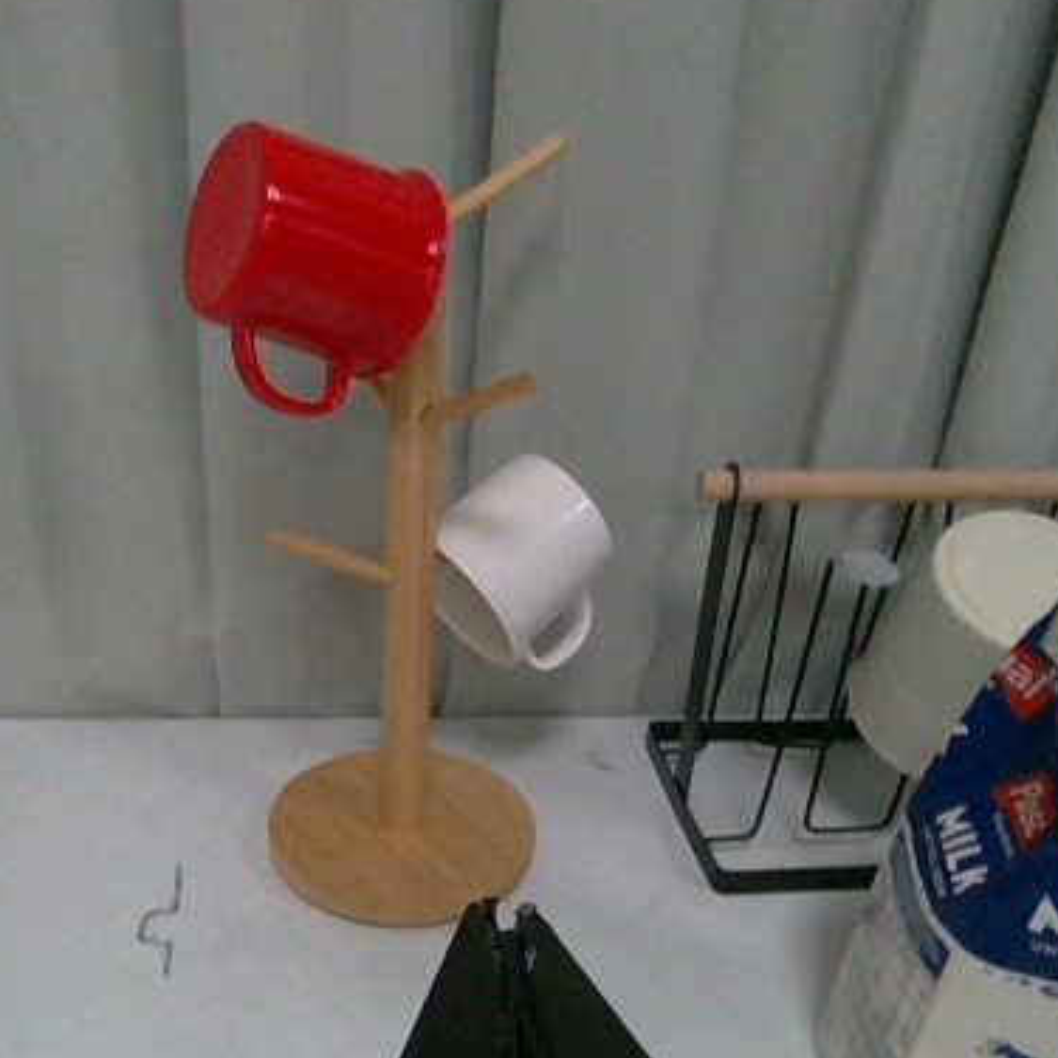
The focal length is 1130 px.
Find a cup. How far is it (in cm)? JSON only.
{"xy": [526, 543], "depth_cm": 47.3}
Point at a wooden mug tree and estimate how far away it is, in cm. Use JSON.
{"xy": [399, 833], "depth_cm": 52.7}
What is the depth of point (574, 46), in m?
0.445
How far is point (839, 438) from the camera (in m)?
0.541
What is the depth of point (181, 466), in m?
0.541
